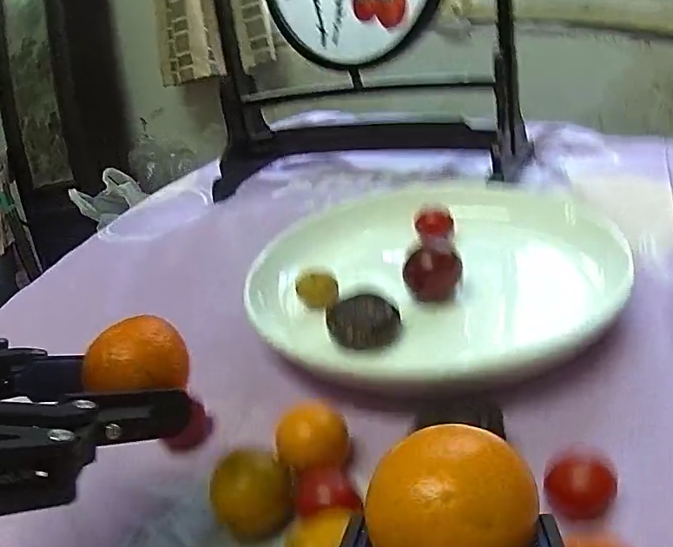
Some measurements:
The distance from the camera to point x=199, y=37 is 1163 millimeters.
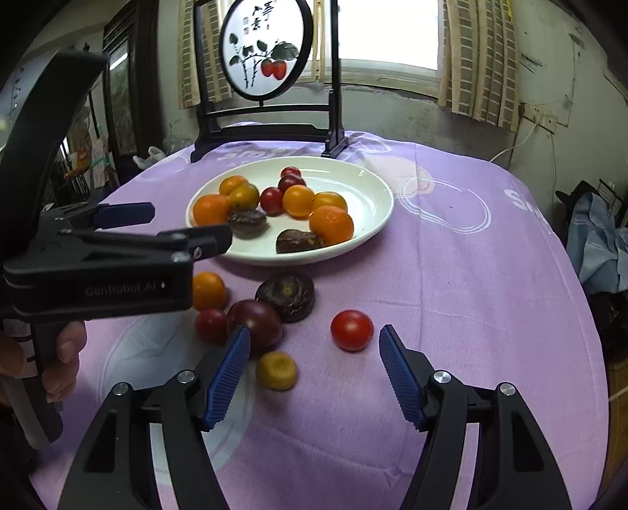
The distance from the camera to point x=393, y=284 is 217 millimeters.
